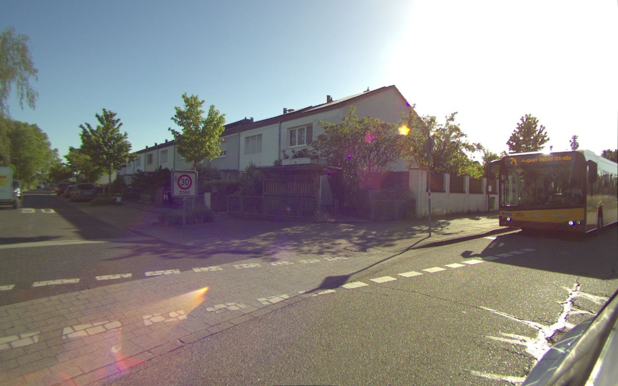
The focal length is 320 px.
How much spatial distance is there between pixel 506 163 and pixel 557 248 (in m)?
3.99

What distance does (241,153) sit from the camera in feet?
90.1

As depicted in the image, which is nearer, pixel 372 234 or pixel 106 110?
pixel 372 234

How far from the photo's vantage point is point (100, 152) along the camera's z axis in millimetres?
25490

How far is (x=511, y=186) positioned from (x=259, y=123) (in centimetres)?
2060

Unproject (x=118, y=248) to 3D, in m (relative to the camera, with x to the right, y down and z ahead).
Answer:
(-4.29, 1.30, 7.36)

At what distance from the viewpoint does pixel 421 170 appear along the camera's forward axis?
49.4ft

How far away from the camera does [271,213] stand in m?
14.0

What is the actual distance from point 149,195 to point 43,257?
20.8 meters

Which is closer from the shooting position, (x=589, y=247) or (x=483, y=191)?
(x=589, y=247)

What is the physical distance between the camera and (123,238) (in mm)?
9273

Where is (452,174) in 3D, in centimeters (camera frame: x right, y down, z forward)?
(793, -79, 1720)

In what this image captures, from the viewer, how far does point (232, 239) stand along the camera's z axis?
28.8ft

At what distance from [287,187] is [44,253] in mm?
8872

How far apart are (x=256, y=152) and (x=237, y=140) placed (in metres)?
3.37

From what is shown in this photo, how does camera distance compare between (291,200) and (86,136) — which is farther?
(86,136)

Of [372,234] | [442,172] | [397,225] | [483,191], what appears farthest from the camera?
[483,191]

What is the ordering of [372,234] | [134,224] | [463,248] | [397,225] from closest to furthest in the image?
[463,248]
[372,234]
[397,225]
[134,224]

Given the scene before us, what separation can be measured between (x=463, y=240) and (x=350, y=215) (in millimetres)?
5584

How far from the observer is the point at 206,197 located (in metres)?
17.4

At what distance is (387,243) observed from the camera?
8951 mm

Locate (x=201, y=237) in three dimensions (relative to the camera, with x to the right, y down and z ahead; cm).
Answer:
(-299, 133, 923)

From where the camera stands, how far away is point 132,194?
1186 inches
